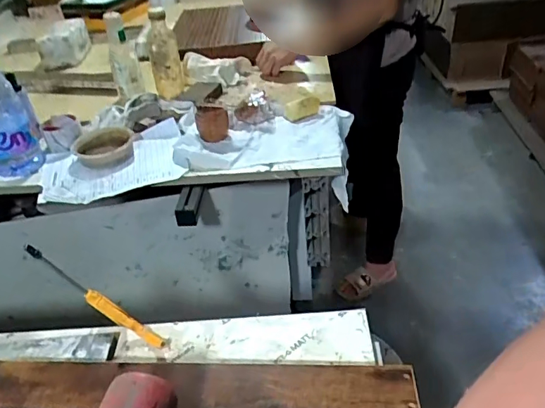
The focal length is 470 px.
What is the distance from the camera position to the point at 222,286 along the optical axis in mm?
1323

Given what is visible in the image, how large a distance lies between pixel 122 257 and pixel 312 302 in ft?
2.193

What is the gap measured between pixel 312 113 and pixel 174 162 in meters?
0.326

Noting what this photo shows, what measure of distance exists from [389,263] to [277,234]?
2.225 ft

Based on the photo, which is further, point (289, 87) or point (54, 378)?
point (289, 87)

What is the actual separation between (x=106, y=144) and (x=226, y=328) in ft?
1.946

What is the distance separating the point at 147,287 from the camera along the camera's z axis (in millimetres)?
1251

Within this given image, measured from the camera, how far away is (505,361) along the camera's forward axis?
1.164ft

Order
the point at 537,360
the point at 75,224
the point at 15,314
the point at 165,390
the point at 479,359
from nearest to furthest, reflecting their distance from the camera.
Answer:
the point at 537,360 < the point at 165,390 < the point at 75,224 < the point at 15,314 < the point at 479,359

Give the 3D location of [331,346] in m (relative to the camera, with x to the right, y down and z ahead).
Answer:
(0.068, 0.163, 0.539)

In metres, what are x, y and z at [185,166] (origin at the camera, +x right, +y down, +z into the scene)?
(-0.169, -0.073, 0.915)

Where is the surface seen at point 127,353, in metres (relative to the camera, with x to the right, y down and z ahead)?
(-0.173, 0.179, 0.565)

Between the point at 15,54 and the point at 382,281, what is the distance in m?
1.433

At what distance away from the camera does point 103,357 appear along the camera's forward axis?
552 millimetres

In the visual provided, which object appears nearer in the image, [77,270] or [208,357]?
[208,357]

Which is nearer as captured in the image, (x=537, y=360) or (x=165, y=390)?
(x=537, y=360)

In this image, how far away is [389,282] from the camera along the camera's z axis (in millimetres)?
1700

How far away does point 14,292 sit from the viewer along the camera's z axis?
115.3 cm

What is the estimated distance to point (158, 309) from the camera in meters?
1.309

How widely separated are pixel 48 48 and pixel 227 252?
0.766m

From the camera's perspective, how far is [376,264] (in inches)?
69.12

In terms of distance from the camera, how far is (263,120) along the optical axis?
1006mm

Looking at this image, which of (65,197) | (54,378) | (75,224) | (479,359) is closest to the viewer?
(54,378)
